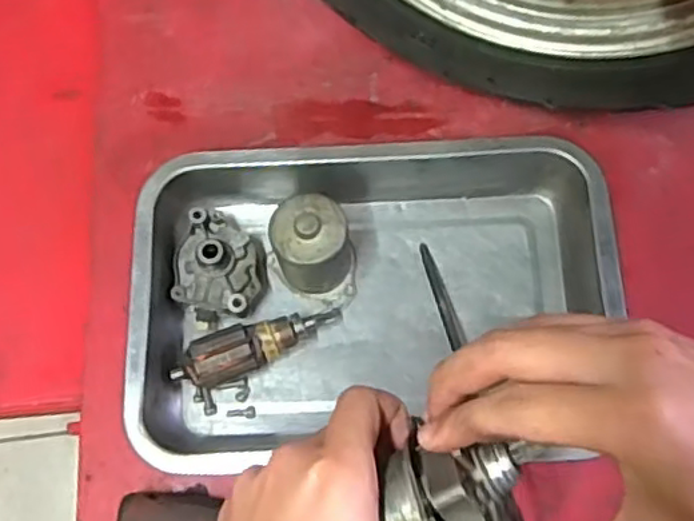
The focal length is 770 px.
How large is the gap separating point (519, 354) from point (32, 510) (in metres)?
0.67

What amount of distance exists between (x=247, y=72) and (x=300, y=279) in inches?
6.77

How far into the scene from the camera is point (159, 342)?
19.56 inches

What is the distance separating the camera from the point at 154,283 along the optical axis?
500 millimetres

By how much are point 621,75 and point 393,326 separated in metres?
0.22

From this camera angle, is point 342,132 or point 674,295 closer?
point 674,295

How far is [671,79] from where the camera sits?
0.47m

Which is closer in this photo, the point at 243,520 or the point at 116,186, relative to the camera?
the point at 243,520

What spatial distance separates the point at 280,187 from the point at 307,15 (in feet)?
0.49

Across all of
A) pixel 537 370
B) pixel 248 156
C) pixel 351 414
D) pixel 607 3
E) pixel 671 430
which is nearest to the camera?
pixel 671 430

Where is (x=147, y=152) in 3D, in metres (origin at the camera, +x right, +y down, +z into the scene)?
(-0.147, -0.079, 0.567)

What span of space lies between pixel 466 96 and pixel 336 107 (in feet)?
0.32

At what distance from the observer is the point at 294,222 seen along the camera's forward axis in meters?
0.47

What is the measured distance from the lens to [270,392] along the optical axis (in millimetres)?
509

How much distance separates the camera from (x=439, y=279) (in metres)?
0.52

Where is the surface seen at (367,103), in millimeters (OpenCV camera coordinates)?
(16, -118, 578)

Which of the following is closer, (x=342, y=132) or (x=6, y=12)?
(x=342, y=132)

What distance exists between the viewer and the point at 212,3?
603 millimetres

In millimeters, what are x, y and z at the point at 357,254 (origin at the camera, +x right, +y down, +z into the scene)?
(7, -4, 537)

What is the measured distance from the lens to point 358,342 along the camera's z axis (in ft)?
1.70

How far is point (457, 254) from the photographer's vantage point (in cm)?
53.6

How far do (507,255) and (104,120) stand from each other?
31.3 cm

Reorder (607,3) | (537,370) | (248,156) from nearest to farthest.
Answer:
1. (537,370)
2. (607,3)
3. (248,156)
